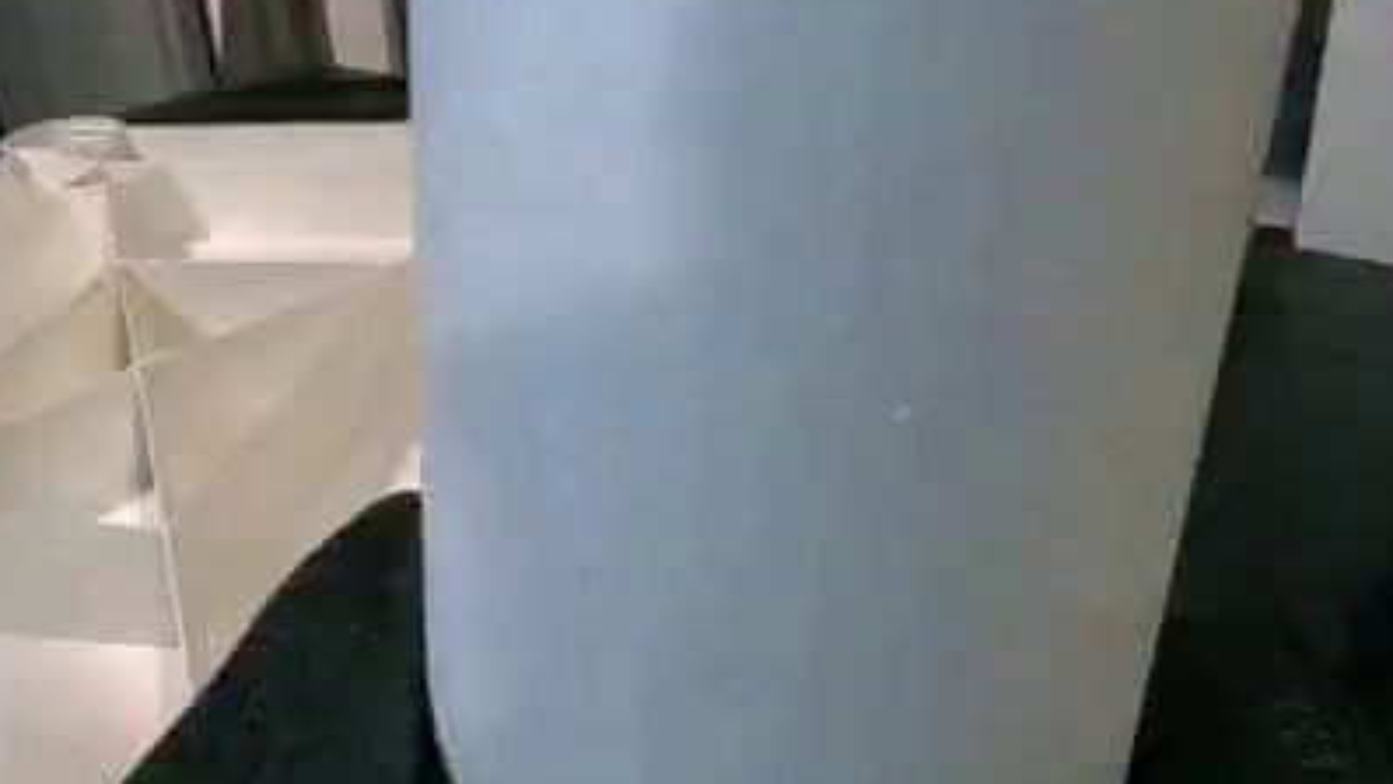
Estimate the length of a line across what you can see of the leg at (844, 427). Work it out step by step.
True size ≈ 3.8 cm
Opposite edges: (425, 427), (1202, 427)
Size in pixels = 1202 − 425 = 777 px
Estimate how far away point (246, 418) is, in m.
0.401
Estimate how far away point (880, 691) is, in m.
0.062
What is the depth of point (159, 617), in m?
0.354
